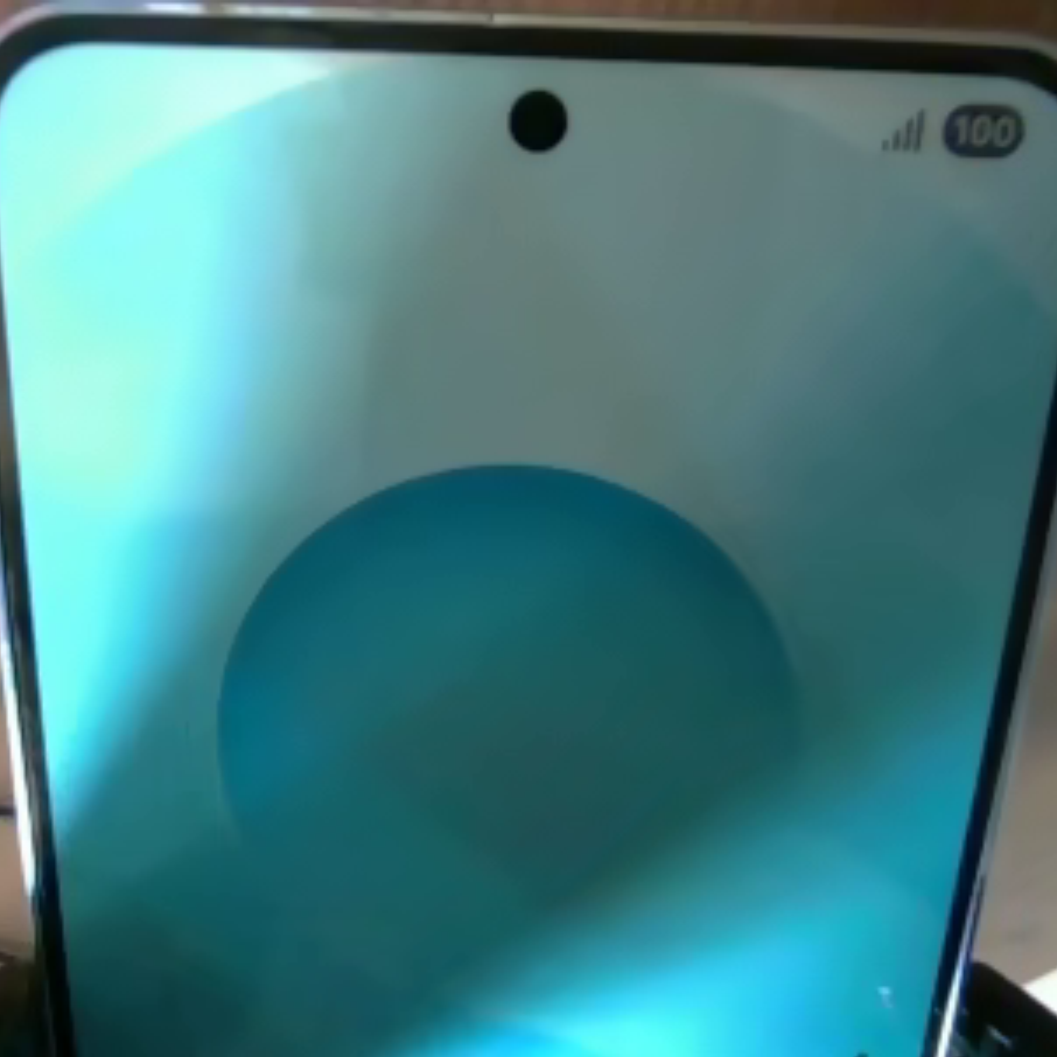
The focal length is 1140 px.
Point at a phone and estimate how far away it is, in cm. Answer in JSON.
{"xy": [533, 337], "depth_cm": 7.1}
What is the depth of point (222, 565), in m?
0.078
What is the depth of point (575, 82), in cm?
6.7
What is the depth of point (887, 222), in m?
0.068
